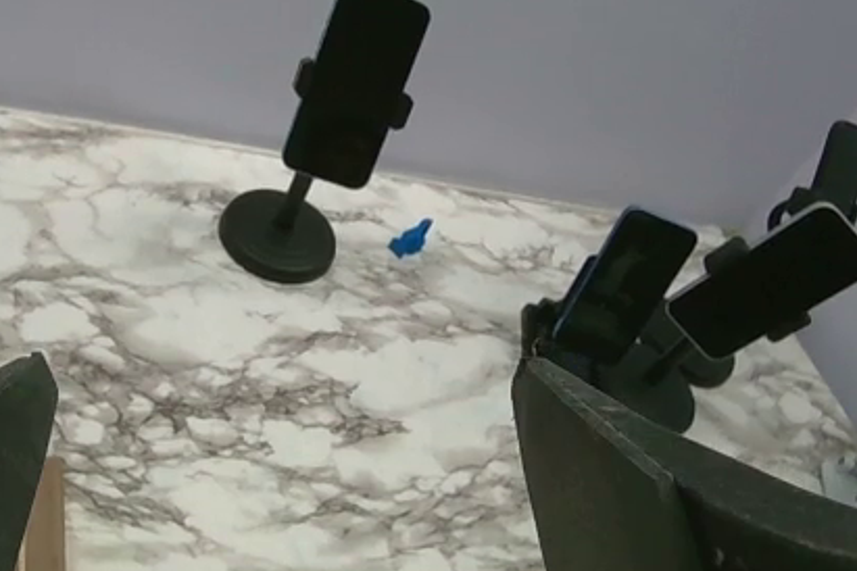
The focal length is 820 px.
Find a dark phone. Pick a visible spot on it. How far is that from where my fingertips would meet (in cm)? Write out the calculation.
Where the fingertips would meet: at (281, 377), depth ≈ 14.9 cm
Dark phone: at (349, 107), depth ≈ 60.2 cm
Ahead = object depth − fingertip depth = 60.2 − 14.9 = 45.3 cm
Right of the fingertips ≈ 3.1 cm
Down from the fingertips ≈ -14.2 cm
Total distance = √(ahead² + right² + down²) = √(45.3² + 3.1² + (-14.2)²) = 47.6 cm
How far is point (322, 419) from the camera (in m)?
0.66
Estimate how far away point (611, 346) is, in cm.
74.3
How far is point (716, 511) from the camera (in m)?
0.08
